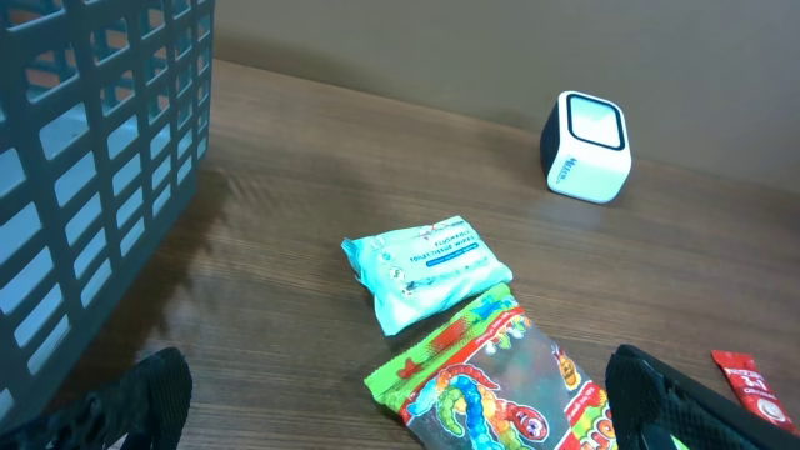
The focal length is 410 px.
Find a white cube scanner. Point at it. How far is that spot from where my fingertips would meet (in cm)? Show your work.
Where the fingertips would meet: pixel (397, 369), depth ≈ 9.5 cm
White cube scanner: pixel (584, 145), depth ≈ 46.1 cm
Ahead = object depth - fingertip depth = 46.1 - 9.5 = 36.6 cm
Right of the fingertips ≈ 21.0 cm
Down from the fingertips ≈ -12.6 cm
Straight-line distance = √(ahead² + right² + down²) = √(36.6² + 21.0² + (-12.6)²) = 44.0 cm
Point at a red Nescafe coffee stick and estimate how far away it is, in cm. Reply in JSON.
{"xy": [738, 364], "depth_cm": 33.3}
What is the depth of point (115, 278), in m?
0.23
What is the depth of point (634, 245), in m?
0.44
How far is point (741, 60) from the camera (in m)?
0.54
